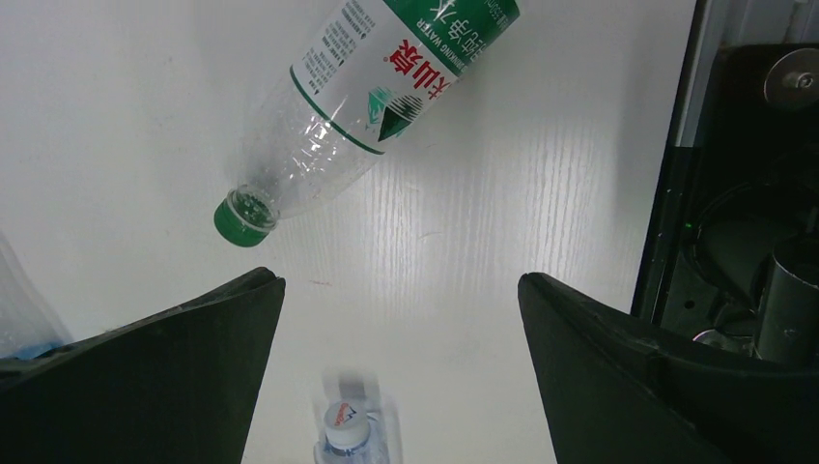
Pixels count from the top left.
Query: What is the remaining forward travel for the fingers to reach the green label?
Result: Around 91 mm to go.
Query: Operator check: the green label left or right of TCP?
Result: Right, no doubt.
